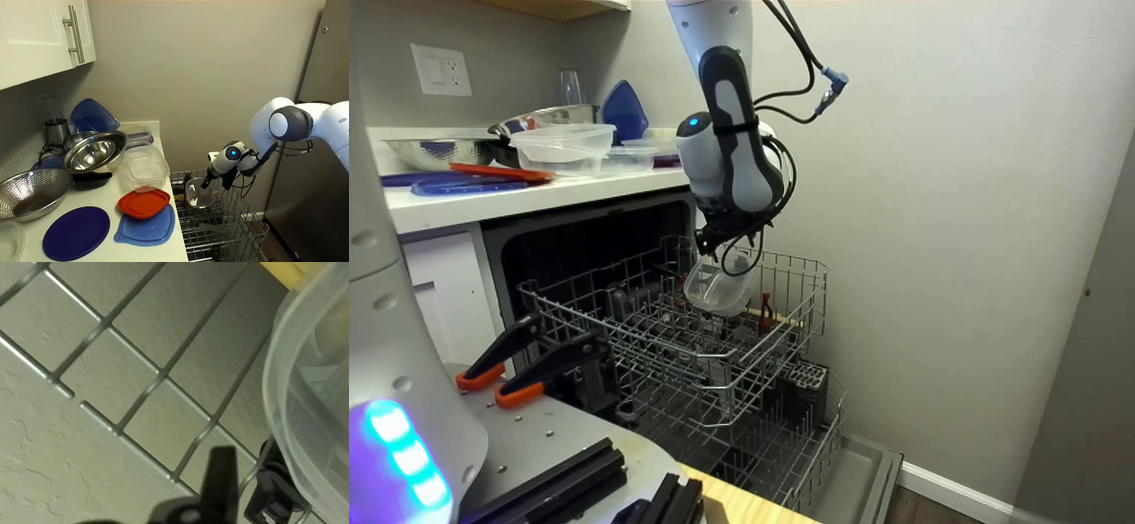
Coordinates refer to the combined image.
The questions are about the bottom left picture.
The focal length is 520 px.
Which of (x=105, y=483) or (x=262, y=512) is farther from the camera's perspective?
(x=105, y=483)

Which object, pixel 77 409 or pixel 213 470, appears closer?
pixel 213 470

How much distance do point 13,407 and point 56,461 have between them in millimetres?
47

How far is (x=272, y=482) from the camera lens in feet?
1.002

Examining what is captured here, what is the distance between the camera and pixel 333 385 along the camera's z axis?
0.244 meters

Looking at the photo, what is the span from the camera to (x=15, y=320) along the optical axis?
0.408 metres

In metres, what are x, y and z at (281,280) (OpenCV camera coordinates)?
(0.075, -0.080, 0.362)

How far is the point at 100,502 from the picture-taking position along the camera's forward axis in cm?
39.7

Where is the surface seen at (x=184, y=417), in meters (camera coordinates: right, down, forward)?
(0.009, 0.021, 0.456)

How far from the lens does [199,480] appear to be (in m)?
0.442

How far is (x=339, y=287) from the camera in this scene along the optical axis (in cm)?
16.8

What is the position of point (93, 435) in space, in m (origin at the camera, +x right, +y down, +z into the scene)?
(-0.059, 0.032, 0.411)

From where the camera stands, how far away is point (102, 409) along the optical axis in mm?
420

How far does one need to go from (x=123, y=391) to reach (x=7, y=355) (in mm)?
86

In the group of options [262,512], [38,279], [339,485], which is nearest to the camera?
[339,485]

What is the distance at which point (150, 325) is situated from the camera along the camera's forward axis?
45.1 cm

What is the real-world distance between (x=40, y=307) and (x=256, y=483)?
0.216 meters

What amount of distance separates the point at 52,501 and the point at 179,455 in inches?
4.31

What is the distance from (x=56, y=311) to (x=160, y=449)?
0.432ft

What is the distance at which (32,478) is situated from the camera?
1.244ft

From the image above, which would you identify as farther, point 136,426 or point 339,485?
point 136,426

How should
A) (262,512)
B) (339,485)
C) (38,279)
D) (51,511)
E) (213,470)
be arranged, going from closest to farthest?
(213,470), (339,485), (262,512), (51,511), (38,279)
